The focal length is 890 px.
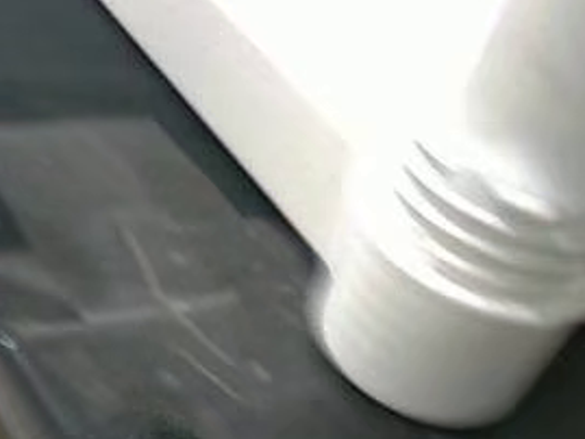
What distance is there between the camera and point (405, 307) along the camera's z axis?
7.02 inches

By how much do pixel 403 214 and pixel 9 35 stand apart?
0.16 meters

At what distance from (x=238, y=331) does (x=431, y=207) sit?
2.18 inches

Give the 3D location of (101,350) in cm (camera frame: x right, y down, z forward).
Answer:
(-3.8, 2.7, 18.5)

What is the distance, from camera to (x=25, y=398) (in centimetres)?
17.3

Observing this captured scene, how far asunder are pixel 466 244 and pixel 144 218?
90 millimetres

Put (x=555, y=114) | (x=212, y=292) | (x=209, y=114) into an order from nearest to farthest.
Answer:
1. (x=555, y=114)
2. (x=212, y=292)
3. (x=209, y=114)

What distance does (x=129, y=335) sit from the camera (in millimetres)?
190

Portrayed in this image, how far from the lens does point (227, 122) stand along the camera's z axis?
255 mm

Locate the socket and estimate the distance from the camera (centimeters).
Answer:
[446,298], 17.2 centimeters

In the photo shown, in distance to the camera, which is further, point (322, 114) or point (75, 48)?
point (75, 48)

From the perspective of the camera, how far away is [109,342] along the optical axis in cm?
18.7

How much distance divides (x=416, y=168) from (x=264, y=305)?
5.6 cm

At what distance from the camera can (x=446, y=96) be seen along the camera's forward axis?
0.17m

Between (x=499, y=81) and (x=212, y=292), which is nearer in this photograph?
(x=499, y=81)

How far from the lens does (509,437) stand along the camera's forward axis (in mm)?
194

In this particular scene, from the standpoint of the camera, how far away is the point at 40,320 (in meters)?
0.19

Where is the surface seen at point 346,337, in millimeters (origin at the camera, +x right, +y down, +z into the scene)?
(12, 26, 191)
